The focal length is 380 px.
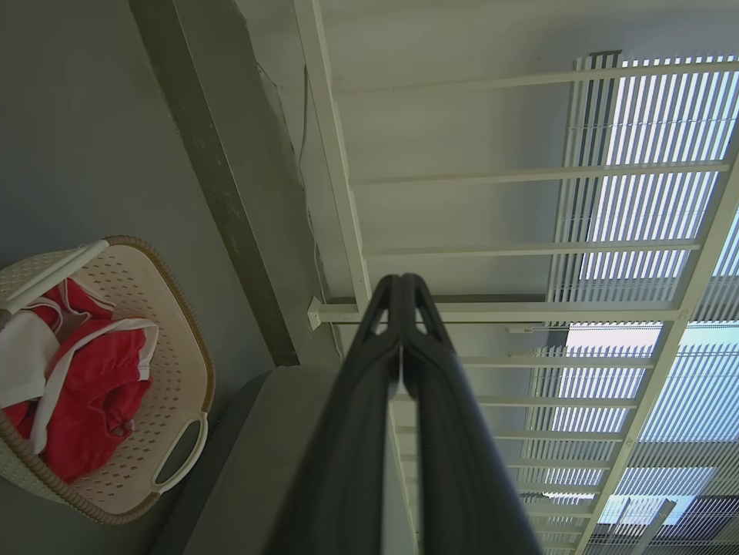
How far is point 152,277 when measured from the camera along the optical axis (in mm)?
471

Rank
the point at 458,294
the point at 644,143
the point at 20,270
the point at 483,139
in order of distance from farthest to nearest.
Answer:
1. the point at 458,294
2. the point at 483,139
3. the point at 644,143
4. the point at 20,270

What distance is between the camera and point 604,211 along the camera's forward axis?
2.743 feet

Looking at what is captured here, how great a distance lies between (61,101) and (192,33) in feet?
0.806

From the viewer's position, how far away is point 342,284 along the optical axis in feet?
4.131

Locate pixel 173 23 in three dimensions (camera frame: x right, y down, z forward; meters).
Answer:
(-0.311, -0.403, 0.581)

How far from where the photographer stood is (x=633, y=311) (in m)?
0.917

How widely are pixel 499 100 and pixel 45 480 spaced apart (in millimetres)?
1001

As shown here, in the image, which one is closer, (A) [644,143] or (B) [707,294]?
(A) [644,143]

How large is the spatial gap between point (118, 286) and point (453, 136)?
79.4 centimetres

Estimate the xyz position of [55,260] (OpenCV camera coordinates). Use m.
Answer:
(-0.290, -0.016, 0.349)

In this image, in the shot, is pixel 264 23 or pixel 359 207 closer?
pixel 264 23

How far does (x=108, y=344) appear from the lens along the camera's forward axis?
445 mm

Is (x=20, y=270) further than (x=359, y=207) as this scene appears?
No

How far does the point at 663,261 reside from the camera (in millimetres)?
896

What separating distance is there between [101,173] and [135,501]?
1.413ft

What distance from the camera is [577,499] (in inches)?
52.33

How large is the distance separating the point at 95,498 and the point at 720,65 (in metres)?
1.201

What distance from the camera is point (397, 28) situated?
30.35 inches

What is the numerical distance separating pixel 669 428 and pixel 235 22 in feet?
5.952

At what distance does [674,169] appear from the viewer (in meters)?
0.722

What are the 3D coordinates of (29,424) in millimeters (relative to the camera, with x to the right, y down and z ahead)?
(-352, 153, 391)

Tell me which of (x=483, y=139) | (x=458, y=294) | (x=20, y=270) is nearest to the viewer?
(x=20, y=270)
